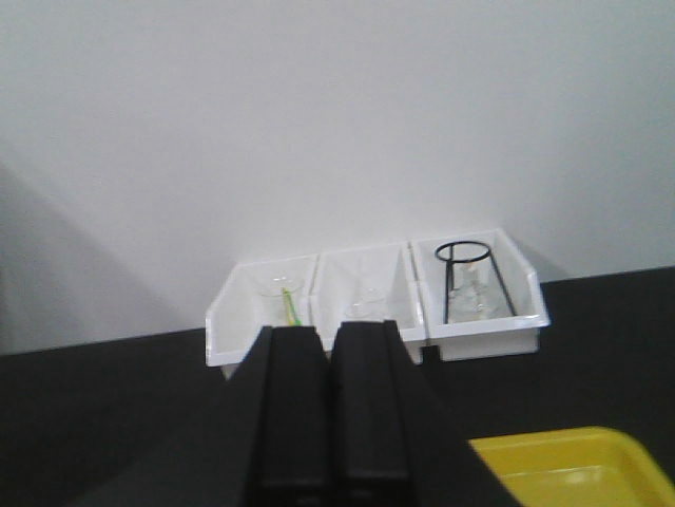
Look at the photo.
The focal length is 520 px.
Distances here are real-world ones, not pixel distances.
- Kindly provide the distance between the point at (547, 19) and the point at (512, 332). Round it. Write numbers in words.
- forty-six centimetres
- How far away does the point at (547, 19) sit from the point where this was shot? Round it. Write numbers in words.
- seventy-seven centimetres
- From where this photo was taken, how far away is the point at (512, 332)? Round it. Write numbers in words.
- seventy centimetres
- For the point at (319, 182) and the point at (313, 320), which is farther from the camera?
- the point at (319, 182)
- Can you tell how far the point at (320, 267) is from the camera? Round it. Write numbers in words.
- eighty-five centimetres
